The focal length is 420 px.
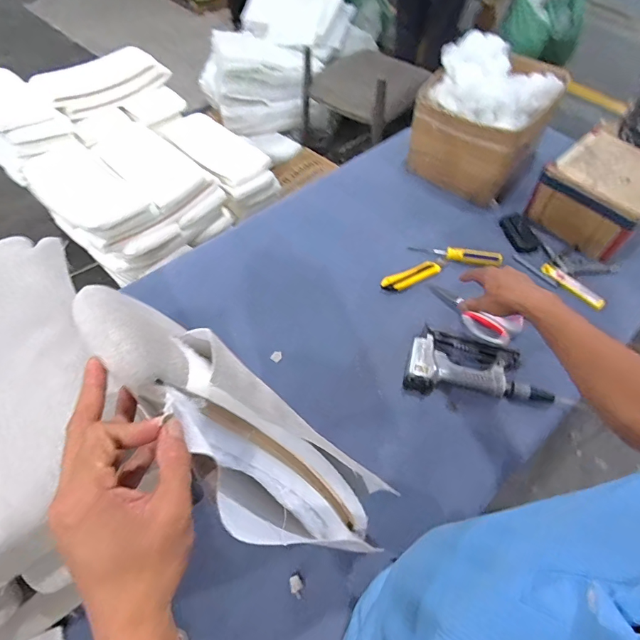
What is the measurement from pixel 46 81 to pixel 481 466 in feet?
6.518

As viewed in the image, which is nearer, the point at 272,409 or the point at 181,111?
the point at 272,409

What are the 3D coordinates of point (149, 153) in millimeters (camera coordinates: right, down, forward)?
(-623, -608, 1534)

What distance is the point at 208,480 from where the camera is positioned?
0.982 feet

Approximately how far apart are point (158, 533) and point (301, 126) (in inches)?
92.24

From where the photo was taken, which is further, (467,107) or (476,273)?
(467,107)

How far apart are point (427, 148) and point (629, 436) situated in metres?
0.768

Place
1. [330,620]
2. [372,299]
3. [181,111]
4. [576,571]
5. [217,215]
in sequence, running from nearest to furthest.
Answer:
[576,571] → [330,620] → [372,299] → [217,215] → [181,111]

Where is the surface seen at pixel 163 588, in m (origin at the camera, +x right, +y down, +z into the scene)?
(-0.088, 0.152, 0.237)

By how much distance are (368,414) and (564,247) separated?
0.594 meters

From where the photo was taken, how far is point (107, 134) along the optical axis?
1598 mm

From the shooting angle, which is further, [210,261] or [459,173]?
[459,173]

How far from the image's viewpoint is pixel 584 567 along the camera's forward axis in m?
0.243

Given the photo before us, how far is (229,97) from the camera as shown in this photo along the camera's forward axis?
2159 millimetres

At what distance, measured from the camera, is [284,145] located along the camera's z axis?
2.316 metres

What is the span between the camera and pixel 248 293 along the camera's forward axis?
34.00 inches

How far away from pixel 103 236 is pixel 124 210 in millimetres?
107

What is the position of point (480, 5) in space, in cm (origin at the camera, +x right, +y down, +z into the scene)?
(77.5, -152.2, 202.8)

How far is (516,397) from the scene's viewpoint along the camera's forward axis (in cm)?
73.8

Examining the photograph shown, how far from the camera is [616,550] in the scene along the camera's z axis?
242mm

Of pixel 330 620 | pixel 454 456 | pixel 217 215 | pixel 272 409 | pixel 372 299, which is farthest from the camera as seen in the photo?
pixel 217 215

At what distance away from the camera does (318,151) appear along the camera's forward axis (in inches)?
86.85

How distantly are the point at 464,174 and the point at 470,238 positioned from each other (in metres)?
0.193
